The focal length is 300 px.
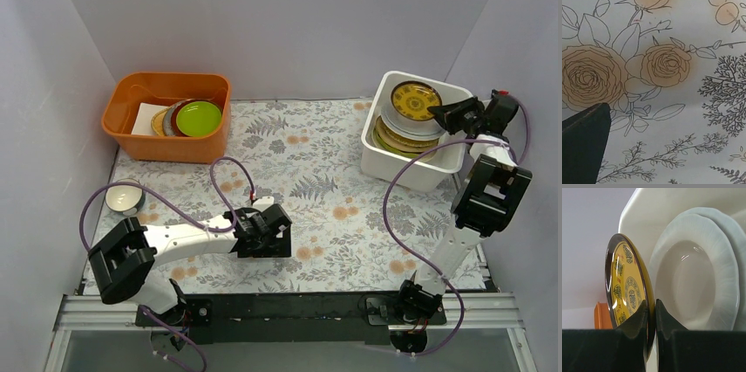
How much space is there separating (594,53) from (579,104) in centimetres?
3.3

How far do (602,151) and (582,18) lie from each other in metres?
0.064

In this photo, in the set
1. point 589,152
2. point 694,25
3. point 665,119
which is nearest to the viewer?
point 589,152

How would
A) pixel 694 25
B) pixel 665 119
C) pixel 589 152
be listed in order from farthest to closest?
1. pixel 665 119
2. pixel 694 25
3. pixel 589 152

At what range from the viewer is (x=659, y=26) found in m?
0.150

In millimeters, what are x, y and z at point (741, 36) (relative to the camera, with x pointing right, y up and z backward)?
(47, 30, -154)

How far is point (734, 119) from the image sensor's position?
0.601ft

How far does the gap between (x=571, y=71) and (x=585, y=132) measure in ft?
0.154

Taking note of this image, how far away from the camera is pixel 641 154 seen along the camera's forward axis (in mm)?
193

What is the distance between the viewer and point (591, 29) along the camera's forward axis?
150mm

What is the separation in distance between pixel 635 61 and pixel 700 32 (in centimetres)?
3.7

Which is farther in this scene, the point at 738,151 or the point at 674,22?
the point at 738,151

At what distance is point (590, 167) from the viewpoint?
13.2 cm

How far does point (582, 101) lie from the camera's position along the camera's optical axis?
17.1 cm

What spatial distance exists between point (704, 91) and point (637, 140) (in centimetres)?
5.2

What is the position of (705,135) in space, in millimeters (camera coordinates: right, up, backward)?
(33, -27, -188)

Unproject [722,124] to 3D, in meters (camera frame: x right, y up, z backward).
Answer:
(0.043, -0.021, -0.185)

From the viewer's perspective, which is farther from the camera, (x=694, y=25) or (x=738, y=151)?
(x=738, y=151)

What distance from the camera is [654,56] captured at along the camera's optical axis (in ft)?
0.520

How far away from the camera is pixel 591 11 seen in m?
0.145

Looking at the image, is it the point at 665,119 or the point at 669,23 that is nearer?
the point at 669,23

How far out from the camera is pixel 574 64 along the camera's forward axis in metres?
0.159

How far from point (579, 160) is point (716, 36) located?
0.089 meters
